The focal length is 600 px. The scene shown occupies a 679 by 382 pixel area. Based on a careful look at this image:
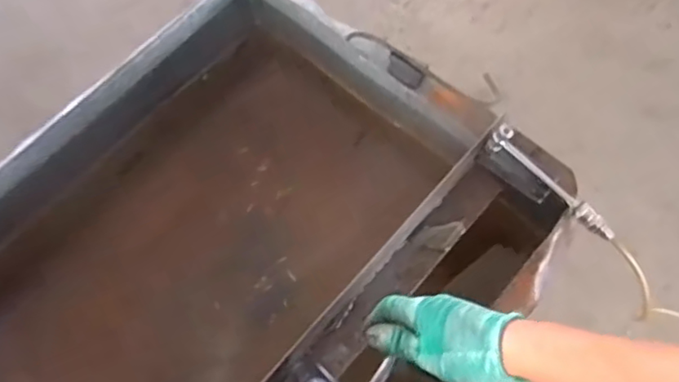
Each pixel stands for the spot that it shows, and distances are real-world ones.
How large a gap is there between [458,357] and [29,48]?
159.7cm

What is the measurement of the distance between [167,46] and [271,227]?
11.06 inches

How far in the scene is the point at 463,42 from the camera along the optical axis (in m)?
1.678

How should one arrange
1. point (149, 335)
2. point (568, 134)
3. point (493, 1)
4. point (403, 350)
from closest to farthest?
point (403, 350) < point (149, 335) < point (568, 134) < point (493, 1)

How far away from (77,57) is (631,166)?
60.80 inches

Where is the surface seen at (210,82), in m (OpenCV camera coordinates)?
(-0.184, -0.154, 0.889)

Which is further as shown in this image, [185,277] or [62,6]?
[62,6]

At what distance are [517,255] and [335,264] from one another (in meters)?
0.259

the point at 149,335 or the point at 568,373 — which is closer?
the point at 568,373

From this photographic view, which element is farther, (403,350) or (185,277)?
(185,277)

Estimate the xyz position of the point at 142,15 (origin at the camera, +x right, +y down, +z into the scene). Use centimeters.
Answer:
(-47.6, -42.4, 153.0)

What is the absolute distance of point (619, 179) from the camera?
1.552 m

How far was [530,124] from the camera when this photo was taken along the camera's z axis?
5.359 ft

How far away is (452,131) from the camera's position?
2.442 feet

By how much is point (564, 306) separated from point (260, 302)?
2.771 ft

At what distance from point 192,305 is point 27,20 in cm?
120.8

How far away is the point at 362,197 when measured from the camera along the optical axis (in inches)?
36.93

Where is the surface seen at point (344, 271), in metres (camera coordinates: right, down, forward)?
(0.009, 0.119, 0.879)

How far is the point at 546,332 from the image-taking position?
438 mm

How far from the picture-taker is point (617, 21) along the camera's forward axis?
5.647 ft

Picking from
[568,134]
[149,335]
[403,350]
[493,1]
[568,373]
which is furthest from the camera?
[493,1]

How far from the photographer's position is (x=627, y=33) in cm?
171.2

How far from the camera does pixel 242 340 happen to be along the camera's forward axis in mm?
836
